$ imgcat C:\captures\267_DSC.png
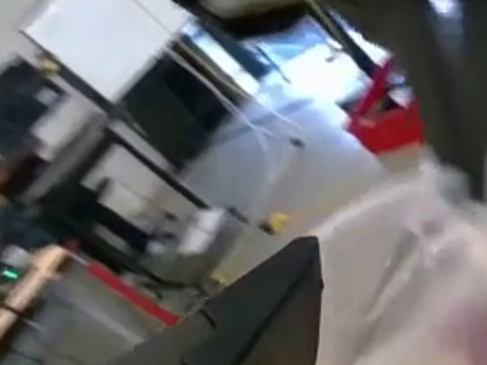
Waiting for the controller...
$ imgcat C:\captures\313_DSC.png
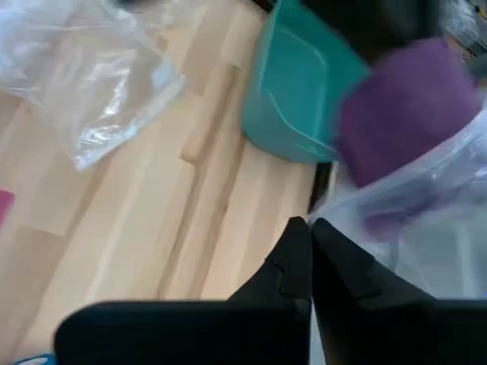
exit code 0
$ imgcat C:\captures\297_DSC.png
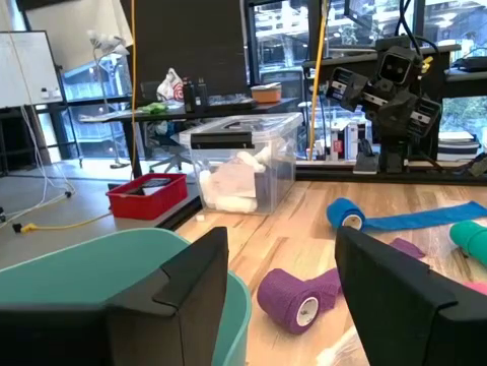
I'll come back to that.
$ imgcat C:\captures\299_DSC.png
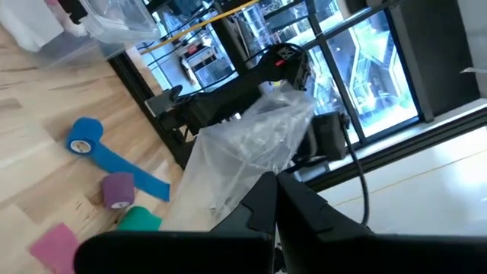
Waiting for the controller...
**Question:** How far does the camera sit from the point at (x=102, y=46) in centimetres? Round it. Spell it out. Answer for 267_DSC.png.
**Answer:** Four hundred ninety-nine centimetres

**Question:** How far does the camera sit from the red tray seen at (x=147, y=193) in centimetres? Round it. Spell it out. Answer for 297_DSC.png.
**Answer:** Two hundred eighty-nine centimetres

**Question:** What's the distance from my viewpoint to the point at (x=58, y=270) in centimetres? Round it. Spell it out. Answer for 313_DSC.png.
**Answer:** Thirty-eight centimetres

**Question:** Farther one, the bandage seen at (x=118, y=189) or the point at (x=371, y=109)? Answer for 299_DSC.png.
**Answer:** The point at (x=371, y=109)

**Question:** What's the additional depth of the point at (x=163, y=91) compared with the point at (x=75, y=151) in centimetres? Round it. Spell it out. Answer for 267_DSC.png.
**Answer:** Two hundred seven centimetres

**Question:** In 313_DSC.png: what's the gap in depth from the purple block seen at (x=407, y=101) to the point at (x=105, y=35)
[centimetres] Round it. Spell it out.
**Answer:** Twenty-four centimetres

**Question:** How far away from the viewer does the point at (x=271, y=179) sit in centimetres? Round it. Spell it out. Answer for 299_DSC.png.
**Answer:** Nine centimetres

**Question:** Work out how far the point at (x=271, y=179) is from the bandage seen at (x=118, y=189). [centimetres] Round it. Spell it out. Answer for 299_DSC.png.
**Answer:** Forty-three centimetres

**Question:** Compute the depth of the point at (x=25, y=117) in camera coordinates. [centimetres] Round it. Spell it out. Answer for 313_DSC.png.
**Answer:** Thirty-nine centimetres

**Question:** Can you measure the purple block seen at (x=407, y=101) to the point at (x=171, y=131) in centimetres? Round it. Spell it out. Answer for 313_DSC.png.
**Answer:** Thirty-eight centimetres

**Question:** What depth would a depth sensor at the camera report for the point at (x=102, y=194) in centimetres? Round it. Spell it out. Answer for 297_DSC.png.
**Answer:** Three hundred fifty-seven centimetres

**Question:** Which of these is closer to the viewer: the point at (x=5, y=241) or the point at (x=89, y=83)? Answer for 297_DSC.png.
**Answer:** The point at (x=5, y=241)

